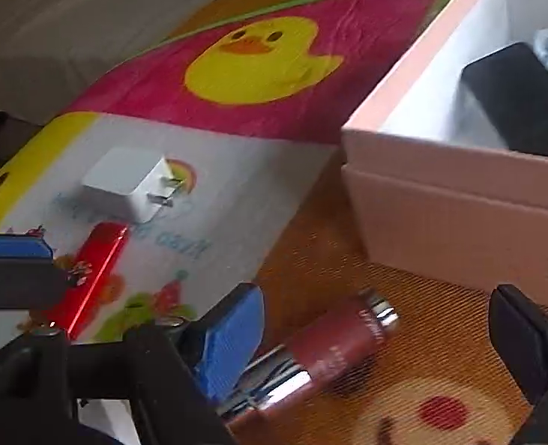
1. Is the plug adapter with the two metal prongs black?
No, the plug adapter is white.
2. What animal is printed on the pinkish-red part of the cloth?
A yellow duck with an orange beak is printed there.
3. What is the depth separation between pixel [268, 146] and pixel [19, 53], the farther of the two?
62.5 cm
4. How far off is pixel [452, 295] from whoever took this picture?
20.0 cm
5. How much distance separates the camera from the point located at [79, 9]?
91.6 cm
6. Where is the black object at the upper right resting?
In the pink box
